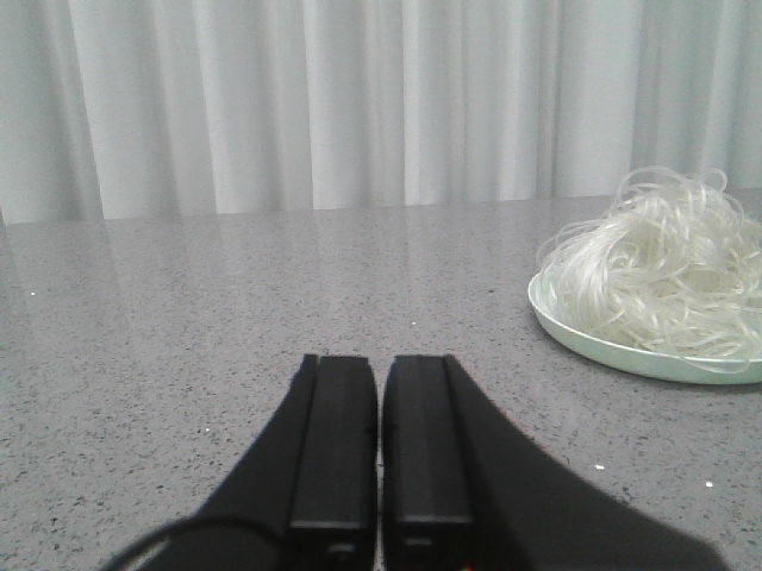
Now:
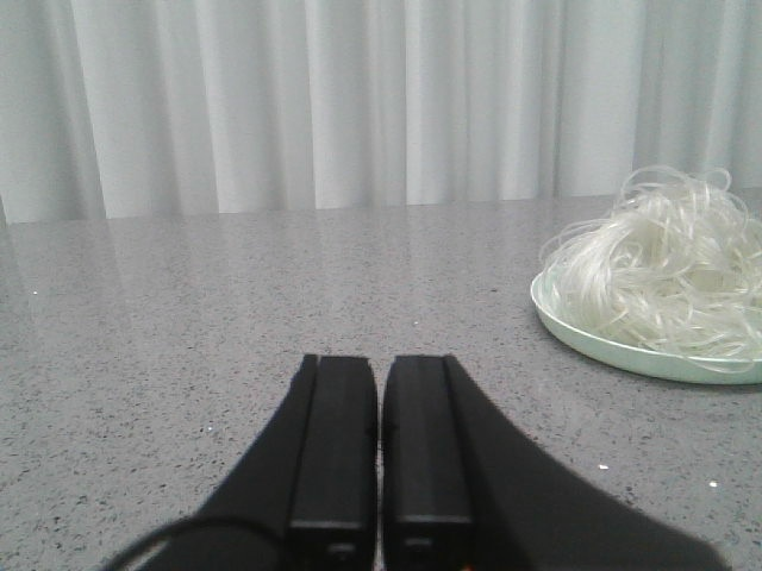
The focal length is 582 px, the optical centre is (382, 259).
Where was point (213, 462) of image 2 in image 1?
[211, 463]
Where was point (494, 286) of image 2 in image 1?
[492, 286]
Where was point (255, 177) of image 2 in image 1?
[253, 178]
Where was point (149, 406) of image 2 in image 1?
[147, 407]
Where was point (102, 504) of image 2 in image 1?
[100, 506]
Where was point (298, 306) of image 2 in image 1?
[296, 307]
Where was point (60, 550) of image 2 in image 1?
[57, 551]
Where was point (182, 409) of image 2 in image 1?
[180, 410]
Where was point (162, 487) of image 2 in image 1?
[159, 488]
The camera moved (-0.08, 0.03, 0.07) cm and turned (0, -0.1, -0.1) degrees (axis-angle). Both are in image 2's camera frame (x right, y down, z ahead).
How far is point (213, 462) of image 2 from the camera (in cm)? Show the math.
Match in image 1: (211, 463)
Lens distortion: small
Corrected for the turn = (211, 463) rotated by (0, 0.1, 0.1) degrees = (212, 463)
Parallax in x = 212 - 213 = -1 px, too small to triangulate
Depth: about 27.8 cm
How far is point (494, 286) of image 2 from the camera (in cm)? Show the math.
Match in image 1: (492, 286)
Lens distortion: small
Corrected for the turn = (492, 286) rotated by (0, 0.1, 0.1) degrees = (493, 286)
Parallax in x = 493 - 494 = -1 px, too small to triangulate
Depth: about 48.6 cm
